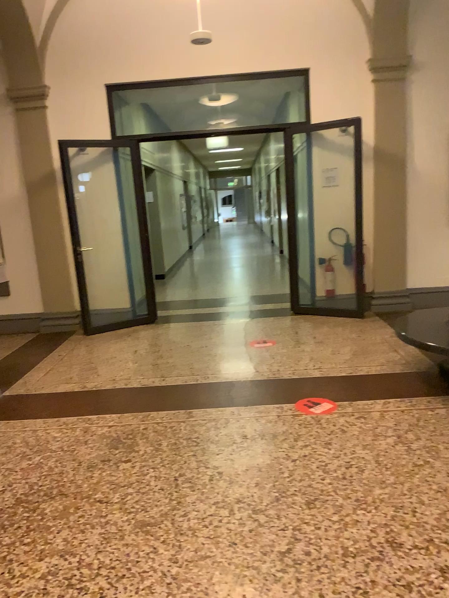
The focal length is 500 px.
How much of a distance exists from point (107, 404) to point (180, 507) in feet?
5.04

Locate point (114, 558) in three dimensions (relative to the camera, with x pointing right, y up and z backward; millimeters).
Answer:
(-470, -1148, -2141)

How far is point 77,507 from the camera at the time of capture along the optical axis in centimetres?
252

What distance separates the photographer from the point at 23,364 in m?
4.97

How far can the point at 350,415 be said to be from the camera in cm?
336

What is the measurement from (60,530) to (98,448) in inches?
31.5

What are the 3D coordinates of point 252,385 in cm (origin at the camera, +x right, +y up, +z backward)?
(24, -75, -402)

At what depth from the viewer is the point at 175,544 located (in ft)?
7.22

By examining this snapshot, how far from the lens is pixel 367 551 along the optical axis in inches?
81.9

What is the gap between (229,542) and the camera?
2195mm

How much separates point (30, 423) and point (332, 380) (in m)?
2.32

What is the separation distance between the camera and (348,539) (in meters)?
2.16

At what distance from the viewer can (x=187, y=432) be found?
329 centimetres

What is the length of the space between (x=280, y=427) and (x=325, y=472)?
0.60 metres

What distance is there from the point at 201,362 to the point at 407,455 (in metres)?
2.25

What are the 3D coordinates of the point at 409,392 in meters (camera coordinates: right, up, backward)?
(1.37, -0.74, -3.66)

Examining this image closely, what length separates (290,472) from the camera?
2.73m
